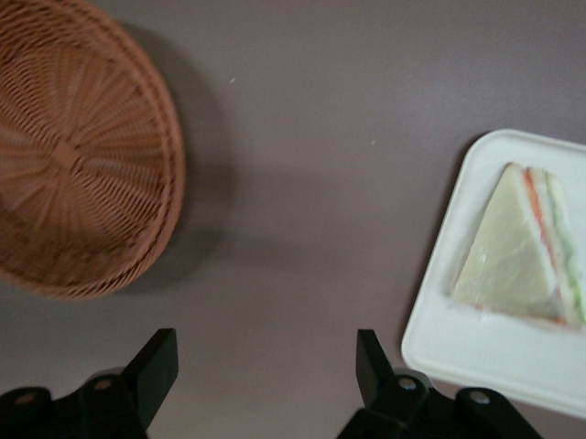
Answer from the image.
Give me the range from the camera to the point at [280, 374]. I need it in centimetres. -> The camera is 42.5 cm from the point at [280, 374].
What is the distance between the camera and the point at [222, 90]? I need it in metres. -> Estimated at 0.353 m.
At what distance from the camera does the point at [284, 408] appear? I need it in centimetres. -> Roughly 43.6 cm from the viewpoint.
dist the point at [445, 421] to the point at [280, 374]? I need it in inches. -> Around 14.0 in, point to point.
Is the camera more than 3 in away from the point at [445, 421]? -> yes
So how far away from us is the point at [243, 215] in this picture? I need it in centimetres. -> I'd estimate 38.2 cm.
